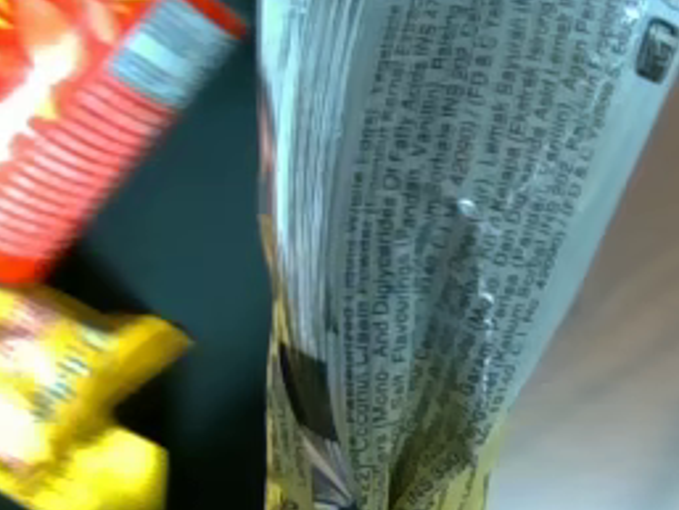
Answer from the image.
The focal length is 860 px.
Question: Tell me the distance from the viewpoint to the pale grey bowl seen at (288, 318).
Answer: I don't see the pale grey bowl anywhere in the frame.

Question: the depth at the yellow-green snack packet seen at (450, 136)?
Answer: 8.2 cm, roughly.

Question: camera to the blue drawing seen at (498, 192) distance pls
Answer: I can't find the blue drawing in this picture.

